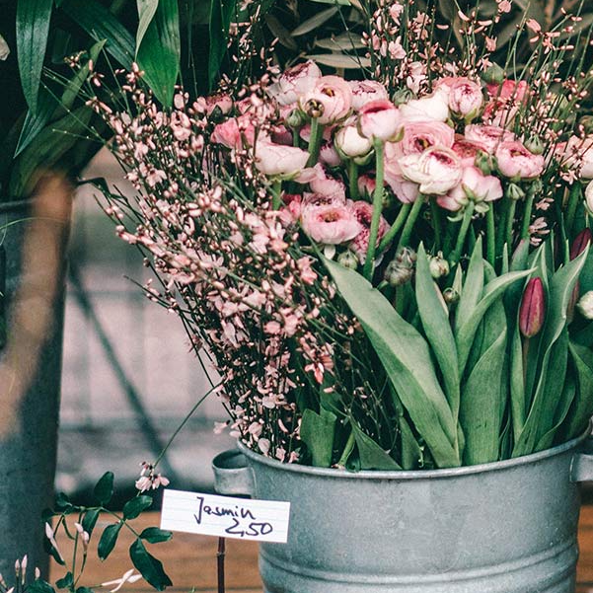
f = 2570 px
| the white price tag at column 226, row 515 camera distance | 2.02m |
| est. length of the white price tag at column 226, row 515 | 0.10m |
